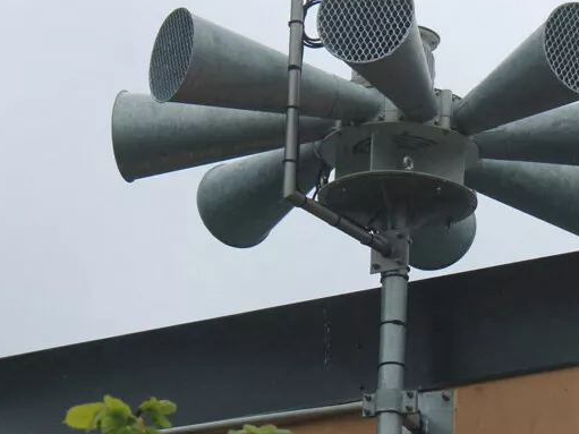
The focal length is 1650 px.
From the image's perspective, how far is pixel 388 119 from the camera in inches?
299

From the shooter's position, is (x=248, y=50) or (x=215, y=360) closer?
(x=248, y=50)

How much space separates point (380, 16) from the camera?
6.93 m

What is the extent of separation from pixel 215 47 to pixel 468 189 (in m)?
1.41

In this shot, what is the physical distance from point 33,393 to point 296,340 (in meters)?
2.01

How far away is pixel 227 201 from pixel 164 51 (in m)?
1.49

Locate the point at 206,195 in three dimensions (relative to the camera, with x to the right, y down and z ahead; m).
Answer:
(-0.44, -0.11, 8.74)

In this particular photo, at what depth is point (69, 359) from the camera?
31.9 ft

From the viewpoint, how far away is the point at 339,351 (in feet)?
27.9

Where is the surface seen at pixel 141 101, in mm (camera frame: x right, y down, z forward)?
(-730, -569, 8119)

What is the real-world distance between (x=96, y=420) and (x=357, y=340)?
377cm

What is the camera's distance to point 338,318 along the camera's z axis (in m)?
8.53

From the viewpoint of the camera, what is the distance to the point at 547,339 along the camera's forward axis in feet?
25.2

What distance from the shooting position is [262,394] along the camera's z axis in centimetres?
875

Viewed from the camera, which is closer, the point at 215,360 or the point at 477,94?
the point at 477,94

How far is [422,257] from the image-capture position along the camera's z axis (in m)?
8.93

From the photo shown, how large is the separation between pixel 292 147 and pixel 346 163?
1.39 feet

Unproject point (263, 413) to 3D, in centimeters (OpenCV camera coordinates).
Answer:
(-14, 102, 869)

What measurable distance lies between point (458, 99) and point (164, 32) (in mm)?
1435

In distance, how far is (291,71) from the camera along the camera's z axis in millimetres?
7405
